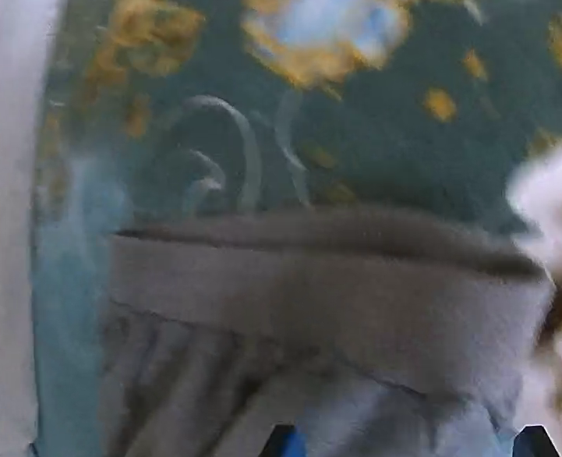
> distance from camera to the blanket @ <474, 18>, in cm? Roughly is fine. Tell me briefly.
Roughly 16 centimeters from the viewpoint.
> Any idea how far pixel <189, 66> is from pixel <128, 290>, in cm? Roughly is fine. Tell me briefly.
Best guess: 14 centimeters.
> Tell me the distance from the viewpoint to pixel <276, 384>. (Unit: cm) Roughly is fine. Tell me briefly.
Around 22 centimeters.
